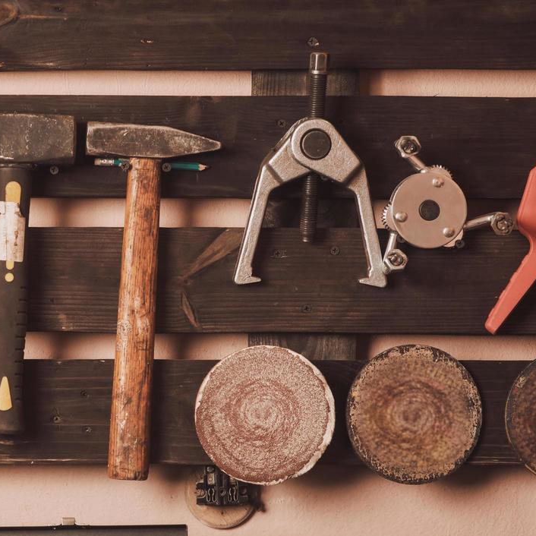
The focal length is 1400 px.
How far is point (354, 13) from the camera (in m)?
1.288
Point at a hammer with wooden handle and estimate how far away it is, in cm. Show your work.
Position in the image: (137, 282)
Opposite edges: (127, 479), (143, 125)
Apparent size = sqrt((143 - 127)^2 + (479 - 125)^2) = 354 px
Physical size: about 31.5 cm
Depth = focal length * physical size / apparent size = 1400 * 31.5 / 354 = 124.6 cm
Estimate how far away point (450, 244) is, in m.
1.255
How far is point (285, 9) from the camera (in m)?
1.288
